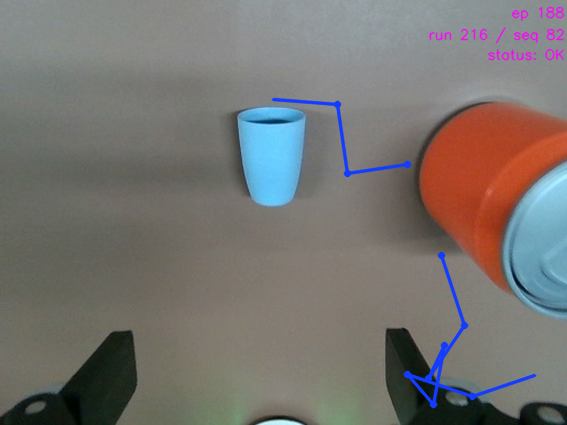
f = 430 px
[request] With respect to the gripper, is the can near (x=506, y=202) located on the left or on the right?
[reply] Right, judging by the image.
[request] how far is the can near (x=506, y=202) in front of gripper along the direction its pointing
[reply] I'd say 209mm.
